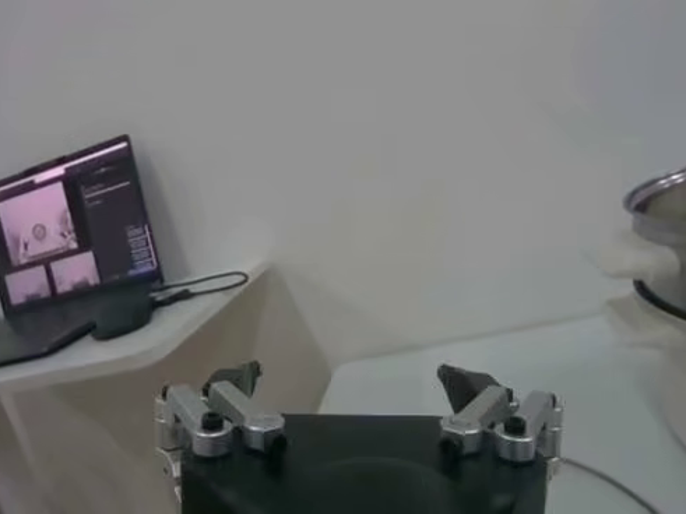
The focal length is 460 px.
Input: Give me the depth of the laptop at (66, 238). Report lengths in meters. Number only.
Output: 0.778
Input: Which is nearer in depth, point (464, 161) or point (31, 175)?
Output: point (464, 161)
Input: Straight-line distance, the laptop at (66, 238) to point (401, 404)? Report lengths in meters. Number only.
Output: 0.624
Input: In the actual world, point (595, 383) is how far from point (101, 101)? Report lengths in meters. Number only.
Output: 0.832
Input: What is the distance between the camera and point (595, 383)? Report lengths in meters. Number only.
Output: 0.532
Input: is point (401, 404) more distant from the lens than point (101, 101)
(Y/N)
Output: N.
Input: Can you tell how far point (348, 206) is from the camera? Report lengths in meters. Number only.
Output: 0.719
